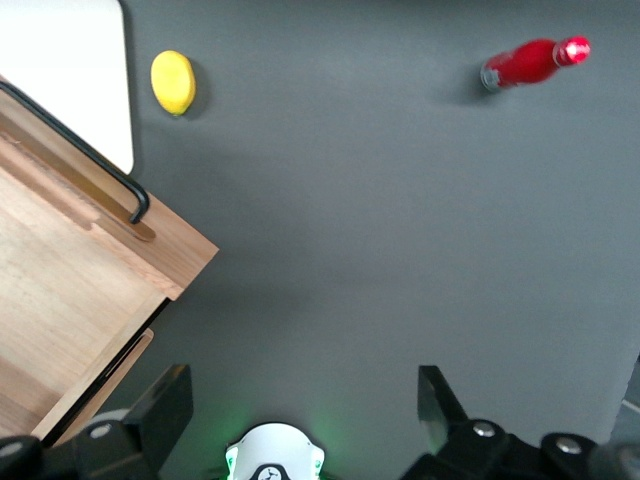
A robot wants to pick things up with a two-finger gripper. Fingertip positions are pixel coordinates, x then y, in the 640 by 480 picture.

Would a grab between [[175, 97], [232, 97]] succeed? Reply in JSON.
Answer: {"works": false, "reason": "finger_hits_object"}

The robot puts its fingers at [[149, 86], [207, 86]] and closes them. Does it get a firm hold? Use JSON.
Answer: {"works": true}

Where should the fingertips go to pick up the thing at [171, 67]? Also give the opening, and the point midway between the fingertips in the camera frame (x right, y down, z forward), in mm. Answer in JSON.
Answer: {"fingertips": [[147, 80], [208, 87]], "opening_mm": 89, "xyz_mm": [-214, -228, 558]}

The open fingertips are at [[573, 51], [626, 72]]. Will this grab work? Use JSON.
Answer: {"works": false, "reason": "finger_hits_object"}

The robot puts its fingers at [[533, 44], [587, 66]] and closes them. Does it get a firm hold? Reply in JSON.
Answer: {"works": true}

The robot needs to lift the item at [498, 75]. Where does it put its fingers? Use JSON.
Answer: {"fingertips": [[552, 33], [556, 79]]}

